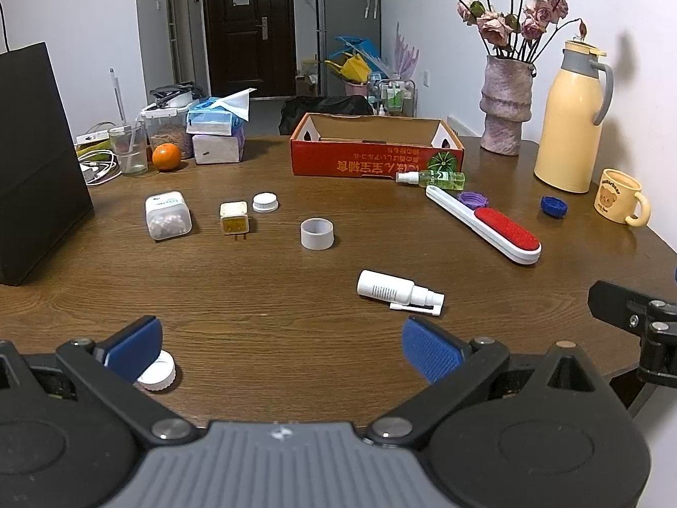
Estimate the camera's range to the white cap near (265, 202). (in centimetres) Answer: About 60.2 cm
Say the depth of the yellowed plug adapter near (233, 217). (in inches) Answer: About 21.1 in
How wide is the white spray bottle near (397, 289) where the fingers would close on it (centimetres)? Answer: About 3.6 cm
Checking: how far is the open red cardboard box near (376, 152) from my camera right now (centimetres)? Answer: About 67.2 cm
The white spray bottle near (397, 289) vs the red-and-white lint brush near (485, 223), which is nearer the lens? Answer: The white spray bottle
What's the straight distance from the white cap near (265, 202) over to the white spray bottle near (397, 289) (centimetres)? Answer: About 27.9 cm
